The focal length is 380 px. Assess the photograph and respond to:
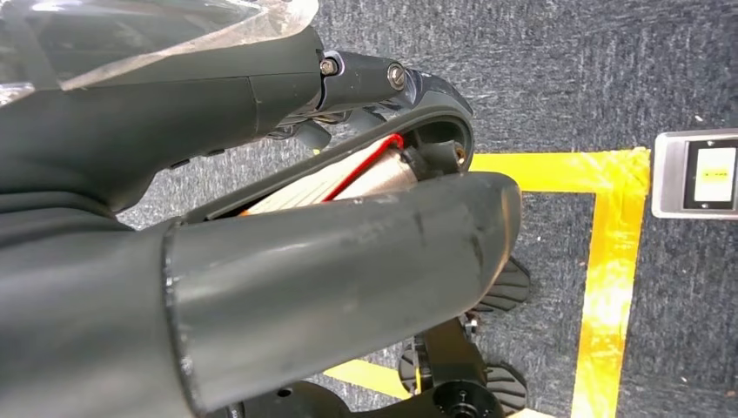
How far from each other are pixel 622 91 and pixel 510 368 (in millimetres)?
449

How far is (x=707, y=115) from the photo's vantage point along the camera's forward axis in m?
0.463

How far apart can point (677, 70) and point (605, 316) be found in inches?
13.53

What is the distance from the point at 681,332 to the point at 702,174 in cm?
21.4

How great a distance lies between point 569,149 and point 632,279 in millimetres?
202

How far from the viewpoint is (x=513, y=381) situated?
0.606m

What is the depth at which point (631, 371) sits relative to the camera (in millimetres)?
537

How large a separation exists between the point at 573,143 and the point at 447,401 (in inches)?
16.35

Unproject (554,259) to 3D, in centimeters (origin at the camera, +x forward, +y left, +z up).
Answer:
(56.2, -27.8, -7.9)

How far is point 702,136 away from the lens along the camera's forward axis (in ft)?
1.527

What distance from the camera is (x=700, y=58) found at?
459mm

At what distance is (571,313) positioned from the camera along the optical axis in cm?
56.2

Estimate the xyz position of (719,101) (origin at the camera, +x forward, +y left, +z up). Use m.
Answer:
(0.456, -0.429, 0.128)

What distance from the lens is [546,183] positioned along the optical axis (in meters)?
0.553

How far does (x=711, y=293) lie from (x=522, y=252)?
23.3cm

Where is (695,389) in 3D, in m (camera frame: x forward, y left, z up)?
(0.507, -0.444, -0.250)

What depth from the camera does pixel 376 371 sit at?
28.93 inches

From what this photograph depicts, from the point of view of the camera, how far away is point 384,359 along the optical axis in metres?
0.725
